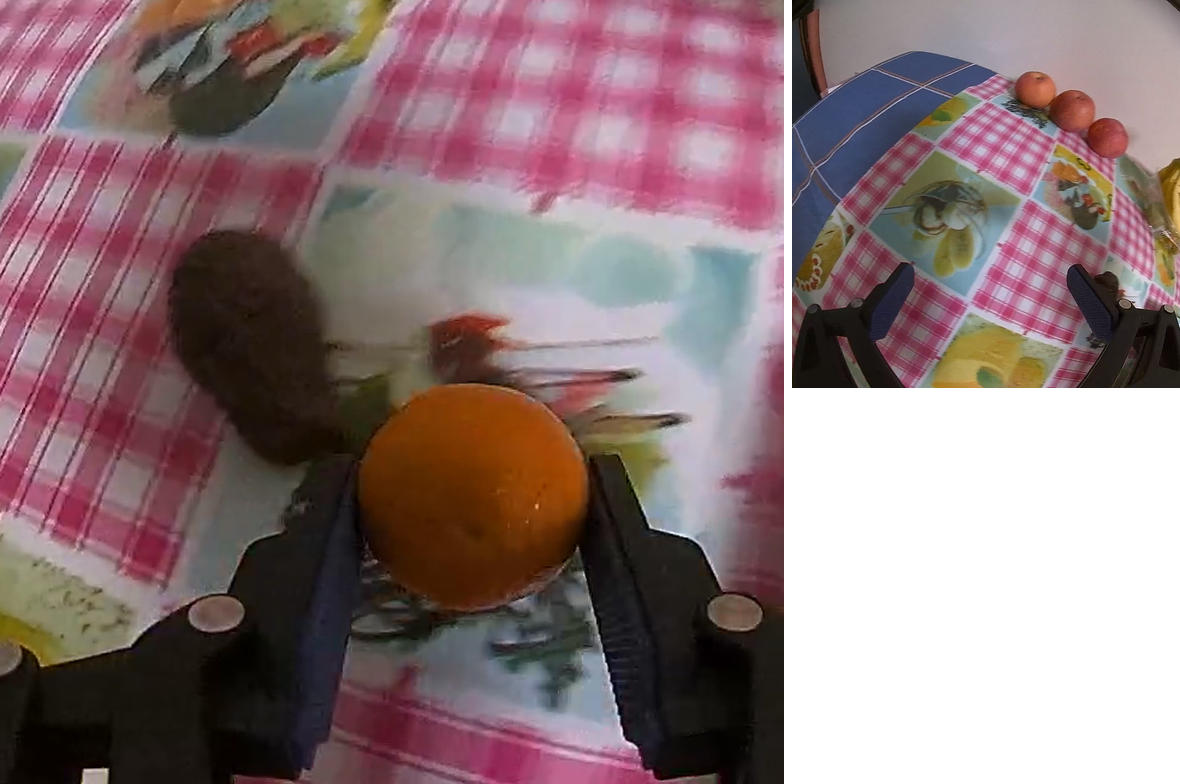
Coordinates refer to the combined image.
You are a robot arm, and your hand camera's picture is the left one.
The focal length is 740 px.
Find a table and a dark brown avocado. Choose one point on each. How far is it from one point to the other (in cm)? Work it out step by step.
Table: at (566, 87), depth ≈ 20.8 cm
Dark brown avocado: at (259, 351), depth ≈ 15.6 cm
Gap across the image ≈ 10.3 cm
Depth gap = 20.8 - 15.6 = 5.2 cm
Straight-line distance = sqrt(gap across the image^2 + depth gap^2) = sqrt(10.3^2 + 5.2^2) = 11.5 cm
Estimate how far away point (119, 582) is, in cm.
15.8
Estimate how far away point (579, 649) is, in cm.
14.0
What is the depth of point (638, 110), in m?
0.199
